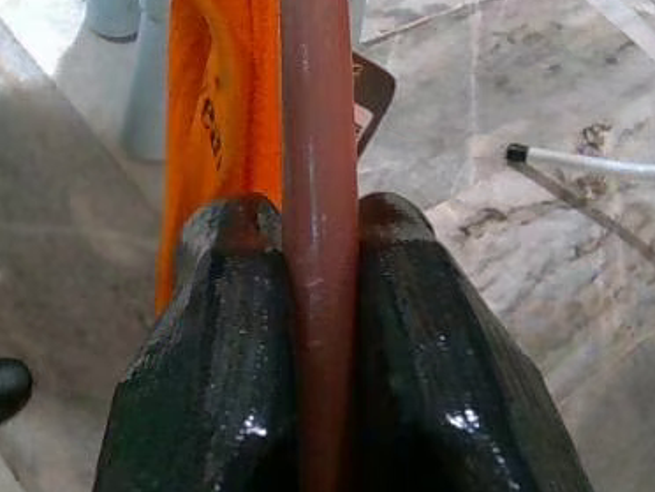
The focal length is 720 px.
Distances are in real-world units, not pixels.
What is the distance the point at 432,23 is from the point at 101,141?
570 millimetres

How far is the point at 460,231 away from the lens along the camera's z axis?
3.243 ft

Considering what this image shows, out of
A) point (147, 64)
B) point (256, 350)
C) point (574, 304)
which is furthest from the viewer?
point (574, 304)

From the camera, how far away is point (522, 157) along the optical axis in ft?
3.455

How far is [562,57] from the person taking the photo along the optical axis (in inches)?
46.95

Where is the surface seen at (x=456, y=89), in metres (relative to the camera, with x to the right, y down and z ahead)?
(0.199, -0.243, 1.106)

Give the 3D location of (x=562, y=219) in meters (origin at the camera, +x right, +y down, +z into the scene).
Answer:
(0.334, -0.039, 1.038)

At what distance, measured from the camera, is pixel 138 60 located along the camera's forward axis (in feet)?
2.671

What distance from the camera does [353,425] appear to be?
6.9 centimetres

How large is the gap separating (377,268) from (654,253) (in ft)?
3.540

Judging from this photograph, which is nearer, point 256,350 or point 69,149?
point 256,350

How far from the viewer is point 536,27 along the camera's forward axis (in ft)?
3.981

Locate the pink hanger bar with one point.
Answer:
[312, 55]

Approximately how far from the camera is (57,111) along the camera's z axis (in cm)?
92.8

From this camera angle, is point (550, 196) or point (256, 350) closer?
point (256, 350)

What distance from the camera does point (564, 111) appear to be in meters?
1.135

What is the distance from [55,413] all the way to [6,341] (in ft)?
0.327

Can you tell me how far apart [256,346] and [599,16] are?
135.9 cm
